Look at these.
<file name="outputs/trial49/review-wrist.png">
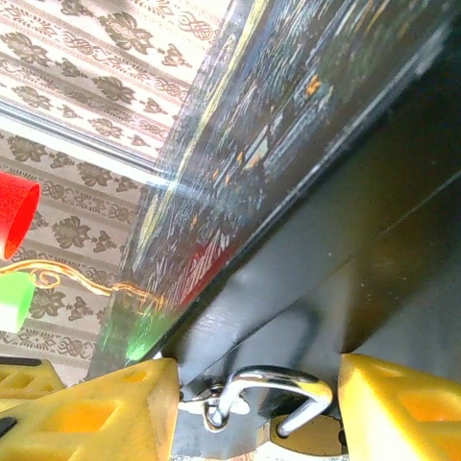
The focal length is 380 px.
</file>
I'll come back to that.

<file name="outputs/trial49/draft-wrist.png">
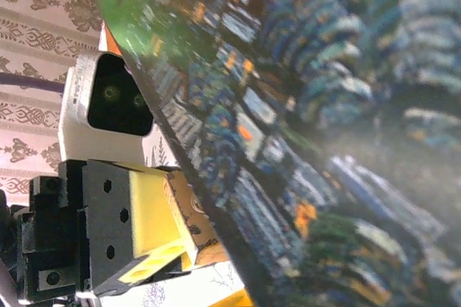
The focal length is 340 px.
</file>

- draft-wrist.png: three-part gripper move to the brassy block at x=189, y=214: 31 mm to the left; 2 mm up; 42 mm forward
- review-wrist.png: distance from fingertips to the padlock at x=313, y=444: 52 mm
